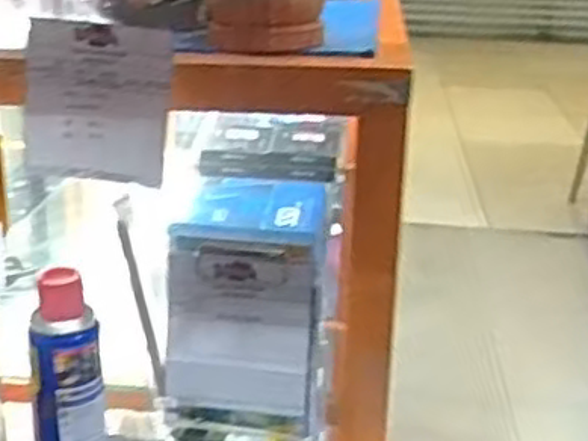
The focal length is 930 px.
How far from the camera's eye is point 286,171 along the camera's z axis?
1.203m

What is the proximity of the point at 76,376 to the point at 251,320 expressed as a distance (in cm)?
12.8

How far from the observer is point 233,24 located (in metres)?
0.657

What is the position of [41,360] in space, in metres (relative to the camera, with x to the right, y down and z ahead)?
(-0.176, 0.097, 0.633)

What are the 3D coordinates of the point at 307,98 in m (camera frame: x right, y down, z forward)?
(0.009, -0.087, 0.661)

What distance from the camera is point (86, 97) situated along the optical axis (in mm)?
624

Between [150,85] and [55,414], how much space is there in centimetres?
24.0

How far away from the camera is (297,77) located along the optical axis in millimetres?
660

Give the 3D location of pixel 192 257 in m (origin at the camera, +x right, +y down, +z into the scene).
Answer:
(-0.072, 0.026, 0.652)

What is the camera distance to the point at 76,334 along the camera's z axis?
0.642 m

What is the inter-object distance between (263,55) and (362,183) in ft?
0.382

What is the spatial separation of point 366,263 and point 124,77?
226 millimetres

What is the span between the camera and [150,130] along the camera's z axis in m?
0.624

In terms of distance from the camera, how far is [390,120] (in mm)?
641

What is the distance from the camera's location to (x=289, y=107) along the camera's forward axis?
66.7 cm

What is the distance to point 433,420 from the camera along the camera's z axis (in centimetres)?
217.8
